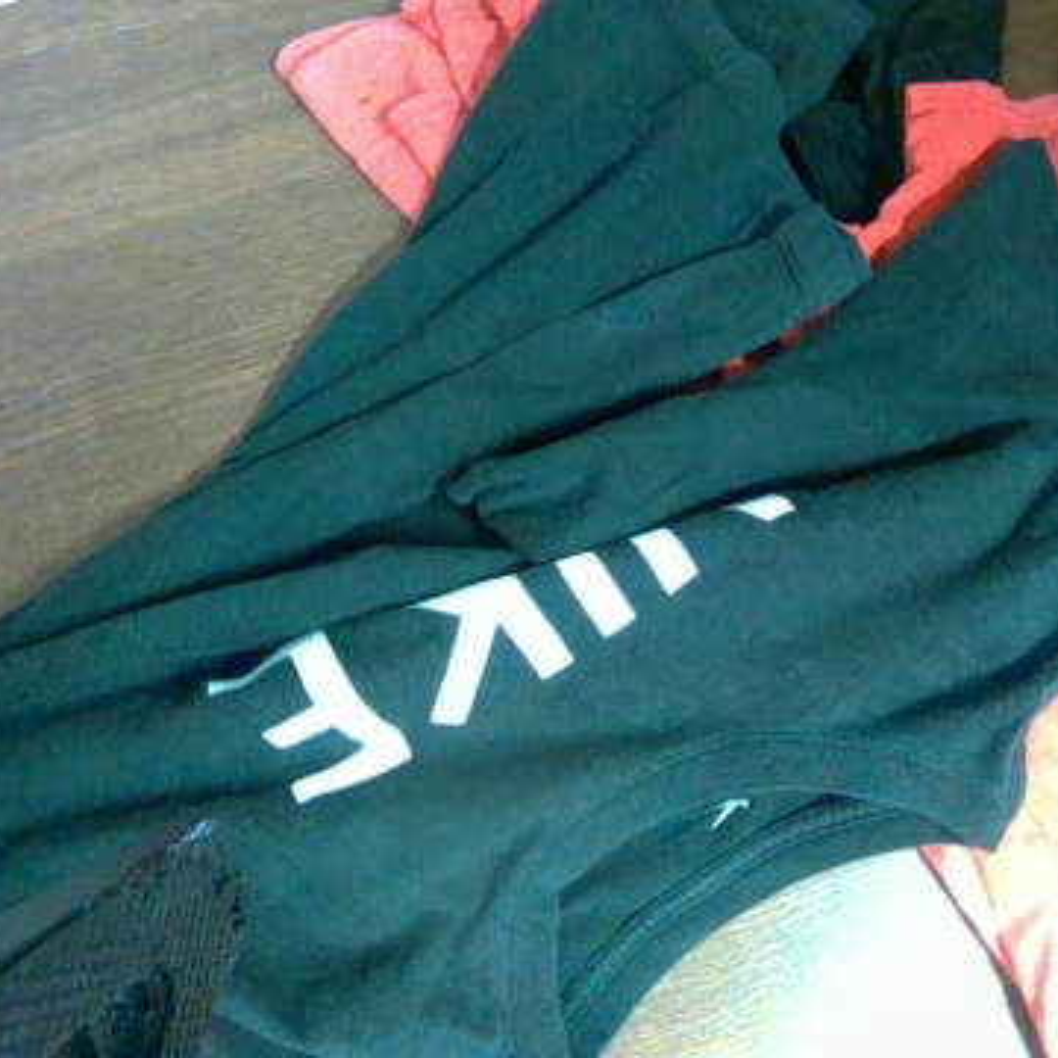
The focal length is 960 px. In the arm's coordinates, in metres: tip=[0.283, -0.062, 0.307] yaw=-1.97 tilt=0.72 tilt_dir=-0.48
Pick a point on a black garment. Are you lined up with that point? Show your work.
Black garment: at (736, 715)
Going straight down, the gripper lands at: (622, 828)
Gap right in the image ≈ 0.045 m
Gap up in the image ≈ 0.044 m
Image right, in the arm's axes = (cos(yaw), sin(yaw)) = (cos(-1.97), sin(-1.97)) = (-0.389, -0.921)
Image up, in the arm's axes = (-sin(yaw), cos(yaw)) = (0.921, -0.389)
Move = gap right × image right + gap up × image up = 0.045 × (-0.389, -0.921) + 0.044 × (0.921, -0.389) = (0.023, -0.059) m
Goal = tip + move = (0.283, -0.062) + (0.023, -0.059) = (0.306, -0.121) m
Length of the move = √(0.023² + (-0.059)²) = 0.063 m
Lined up (within 0.02 m)? 0.063 ≥ 0.02, so no
